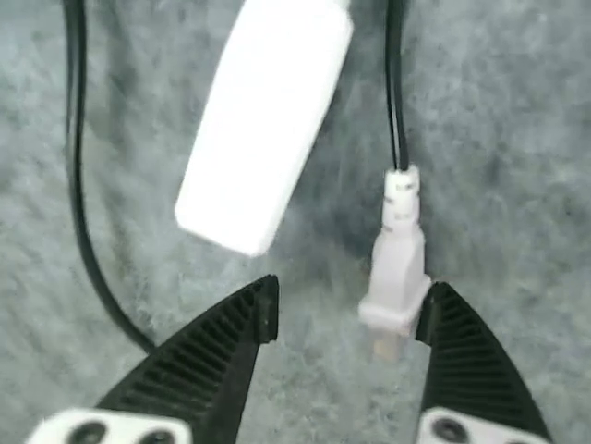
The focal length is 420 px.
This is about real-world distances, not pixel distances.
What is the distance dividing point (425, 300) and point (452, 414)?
54 mm

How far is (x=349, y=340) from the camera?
137 mm

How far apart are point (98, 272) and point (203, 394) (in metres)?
0.062

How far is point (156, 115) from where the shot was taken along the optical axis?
0.361 ft

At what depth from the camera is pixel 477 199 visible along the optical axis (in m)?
0.118

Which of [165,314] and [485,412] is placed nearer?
[485,412]

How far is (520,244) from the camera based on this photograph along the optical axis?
0.405 ft

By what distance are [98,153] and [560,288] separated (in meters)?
0.141

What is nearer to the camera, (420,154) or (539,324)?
(420,154)

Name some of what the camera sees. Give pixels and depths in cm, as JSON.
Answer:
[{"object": "grey desk", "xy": [516, 110], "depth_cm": 10.9}, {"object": "loose white plug", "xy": [398, 278], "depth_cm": 11.9}, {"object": "white outlet socket", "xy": [264, 119], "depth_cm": 8.3}]

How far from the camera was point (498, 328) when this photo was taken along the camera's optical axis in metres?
0.135

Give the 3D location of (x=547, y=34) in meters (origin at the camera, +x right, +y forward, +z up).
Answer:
(0.060, 0.102, 0.046)

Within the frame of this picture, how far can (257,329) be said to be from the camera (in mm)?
113

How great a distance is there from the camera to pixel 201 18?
0.101m

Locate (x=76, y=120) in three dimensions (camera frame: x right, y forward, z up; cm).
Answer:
(-5.9, 10.8, 2.7)

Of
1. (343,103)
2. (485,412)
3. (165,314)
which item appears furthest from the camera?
(165,314)

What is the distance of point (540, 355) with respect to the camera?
13.9cm

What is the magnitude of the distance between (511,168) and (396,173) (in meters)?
0.033
